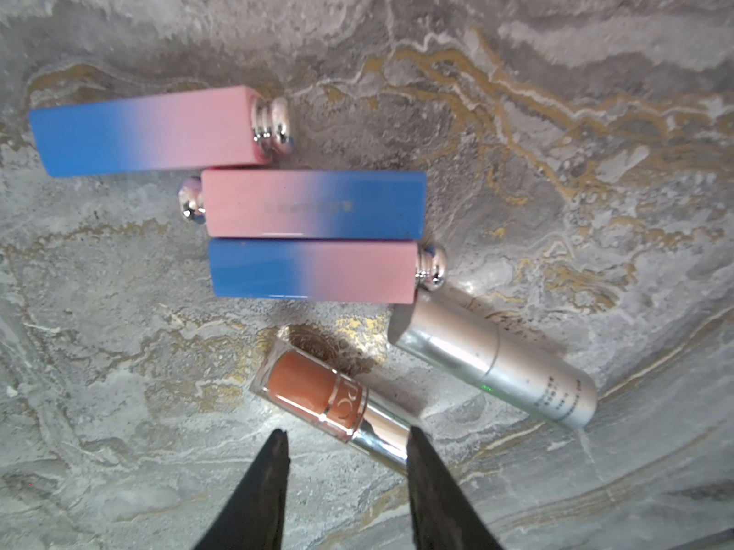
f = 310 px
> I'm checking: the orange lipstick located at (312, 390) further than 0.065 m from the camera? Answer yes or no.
yes
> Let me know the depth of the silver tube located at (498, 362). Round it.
0.11 m
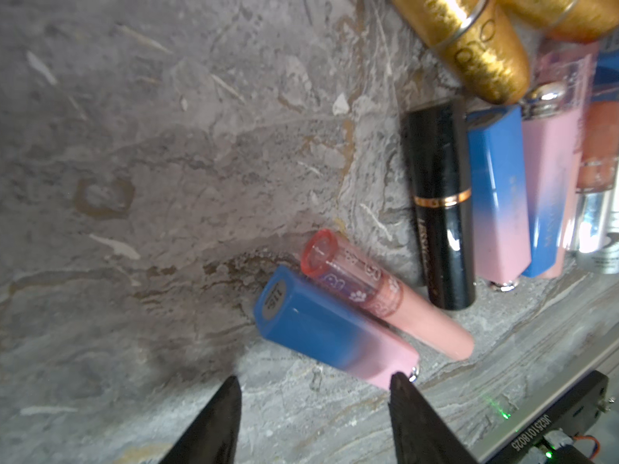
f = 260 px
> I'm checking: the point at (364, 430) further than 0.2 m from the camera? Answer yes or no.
no
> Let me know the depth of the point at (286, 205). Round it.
0.09 m
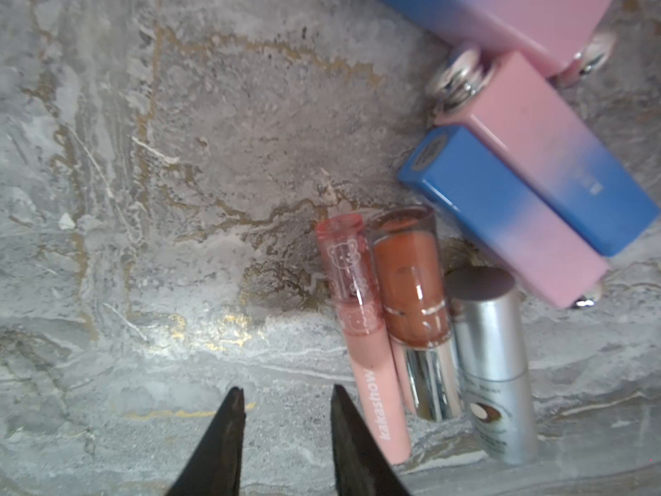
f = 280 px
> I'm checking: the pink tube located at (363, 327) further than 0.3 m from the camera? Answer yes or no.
no
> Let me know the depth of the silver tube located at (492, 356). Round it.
0.12 m
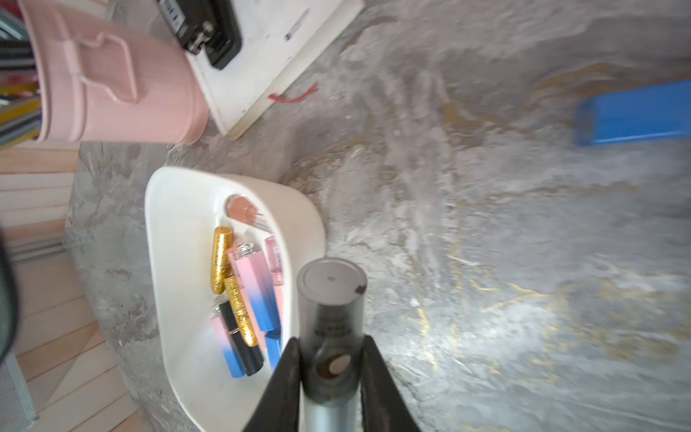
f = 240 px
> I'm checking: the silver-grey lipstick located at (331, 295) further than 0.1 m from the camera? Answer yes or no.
no
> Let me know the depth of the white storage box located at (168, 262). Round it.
0.24 m
